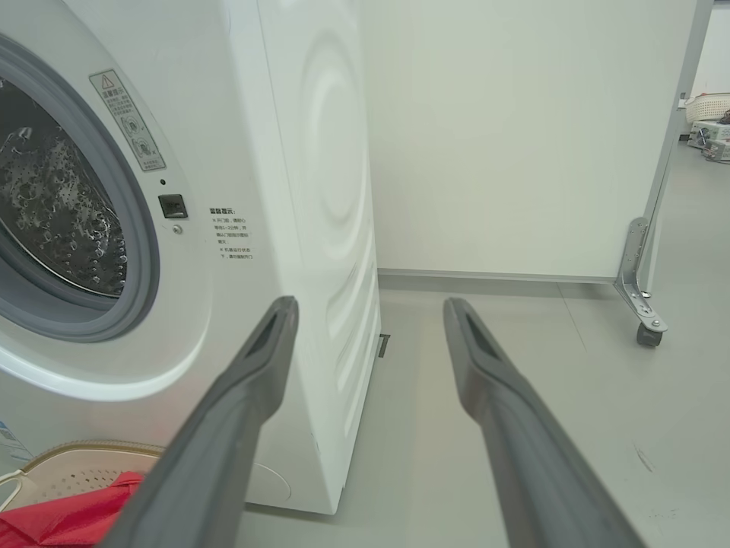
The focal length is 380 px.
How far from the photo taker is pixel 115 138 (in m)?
0.321

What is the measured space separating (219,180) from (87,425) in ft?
1.515

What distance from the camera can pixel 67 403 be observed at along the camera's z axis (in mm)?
487

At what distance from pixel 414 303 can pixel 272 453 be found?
68.1cm

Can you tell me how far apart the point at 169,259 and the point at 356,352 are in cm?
36.5

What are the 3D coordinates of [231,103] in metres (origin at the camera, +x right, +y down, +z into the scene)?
(-0.098, -0.124, 0.275)

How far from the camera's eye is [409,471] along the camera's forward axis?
60.4 centimetres

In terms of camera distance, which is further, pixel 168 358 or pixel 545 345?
pixel 545 345

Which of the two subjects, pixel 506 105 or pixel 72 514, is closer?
pixel 72 514

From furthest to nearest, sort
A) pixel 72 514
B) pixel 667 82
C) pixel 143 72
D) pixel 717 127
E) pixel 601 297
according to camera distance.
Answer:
pixel 717 127 → pixel 601 297 → pixel 667 82 → pixel 72 514 → pixel 143 72

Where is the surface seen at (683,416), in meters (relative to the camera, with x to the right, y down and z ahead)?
(0.591, 0.264, 0.662)

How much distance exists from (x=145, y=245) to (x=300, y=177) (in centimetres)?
16.8

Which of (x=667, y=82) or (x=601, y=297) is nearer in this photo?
(x=667, y=82)

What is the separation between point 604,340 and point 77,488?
3.537ft

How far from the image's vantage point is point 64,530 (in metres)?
0.422

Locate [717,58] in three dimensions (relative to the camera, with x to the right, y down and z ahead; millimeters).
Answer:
(2449, -1495, 2591)

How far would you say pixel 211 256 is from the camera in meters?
0.333

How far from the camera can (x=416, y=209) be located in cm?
96.8

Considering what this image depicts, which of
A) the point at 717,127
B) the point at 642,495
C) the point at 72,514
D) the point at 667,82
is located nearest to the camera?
the point at 72,514

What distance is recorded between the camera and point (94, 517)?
1.447 ft

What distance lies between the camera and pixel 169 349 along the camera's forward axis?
1.402 feet

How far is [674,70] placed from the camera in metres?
0.745

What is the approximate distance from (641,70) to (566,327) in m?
0.565
